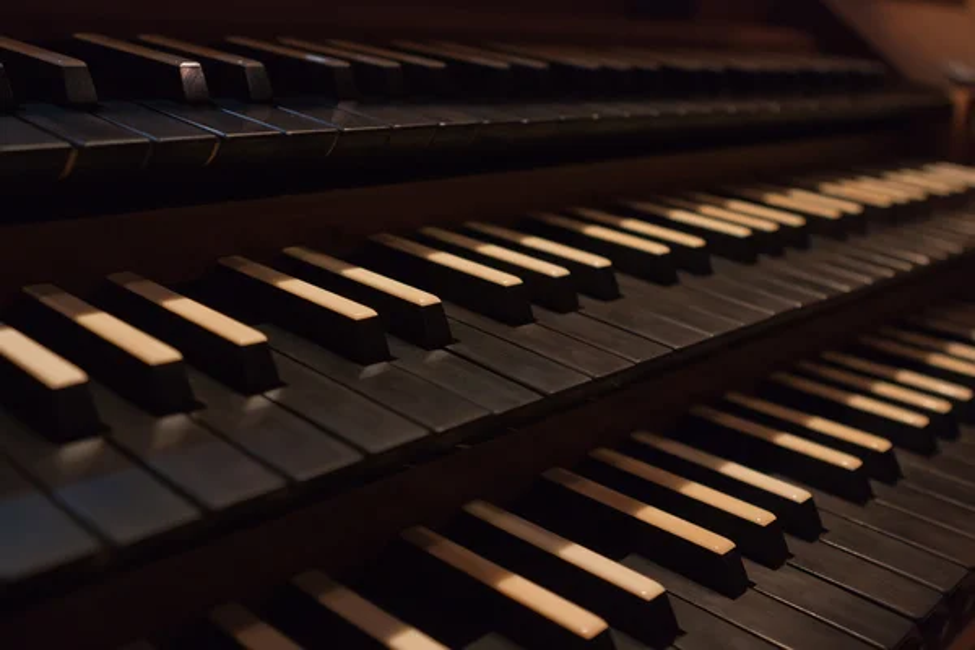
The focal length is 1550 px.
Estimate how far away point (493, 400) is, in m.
0.421
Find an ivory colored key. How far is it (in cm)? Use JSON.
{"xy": [567, 571], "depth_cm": 42.8}
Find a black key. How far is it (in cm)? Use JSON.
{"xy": [632, 528], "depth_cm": 46.2}
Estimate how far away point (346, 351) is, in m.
0.431
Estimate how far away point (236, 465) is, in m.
0.371
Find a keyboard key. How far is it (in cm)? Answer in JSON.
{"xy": [108, 348], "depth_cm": 39.1}
